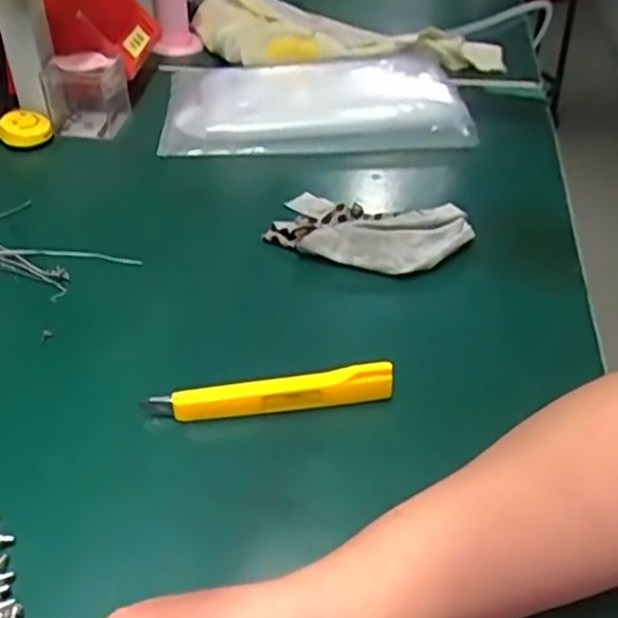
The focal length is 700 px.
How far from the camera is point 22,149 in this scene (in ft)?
2.024

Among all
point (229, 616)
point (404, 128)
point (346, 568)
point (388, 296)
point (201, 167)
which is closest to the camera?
point (229, 616)

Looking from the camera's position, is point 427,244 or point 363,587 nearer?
point 363,587

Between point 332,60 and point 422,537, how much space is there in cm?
60.0

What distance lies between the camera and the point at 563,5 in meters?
2.533

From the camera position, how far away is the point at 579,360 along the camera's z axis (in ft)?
1.380

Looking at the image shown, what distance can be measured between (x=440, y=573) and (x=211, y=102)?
0.553 m

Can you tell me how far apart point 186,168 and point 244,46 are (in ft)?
0.722

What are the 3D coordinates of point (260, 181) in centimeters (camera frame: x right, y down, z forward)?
(-3.9, -9.9, 56.4)

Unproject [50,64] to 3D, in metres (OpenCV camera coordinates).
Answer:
(-0.225, -0.210, 0.621)

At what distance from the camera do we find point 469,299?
1.464 feet

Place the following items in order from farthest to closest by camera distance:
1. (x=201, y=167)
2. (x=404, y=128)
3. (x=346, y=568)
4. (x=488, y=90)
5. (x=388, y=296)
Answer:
(x=488, y=90) → (x=404, y=128) → (x=201, y=167) → (x=388, y=296) → (x=346, y=568)

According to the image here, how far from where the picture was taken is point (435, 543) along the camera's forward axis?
0.229 meters

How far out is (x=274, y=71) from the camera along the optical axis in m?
0.715

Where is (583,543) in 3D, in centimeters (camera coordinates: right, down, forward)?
(9.9, 8.5, 24.9)

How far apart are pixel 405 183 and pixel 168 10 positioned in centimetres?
40.9

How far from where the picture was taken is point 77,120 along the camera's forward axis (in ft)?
2.133

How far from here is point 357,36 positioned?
0.765m

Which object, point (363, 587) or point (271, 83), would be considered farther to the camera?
point (271, 83)

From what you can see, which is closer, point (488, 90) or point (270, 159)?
point (270, 159)

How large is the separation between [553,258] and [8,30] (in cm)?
47.8

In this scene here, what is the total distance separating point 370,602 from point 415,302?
25.7 cm

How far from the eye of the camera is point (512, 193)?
55.8 centimetres
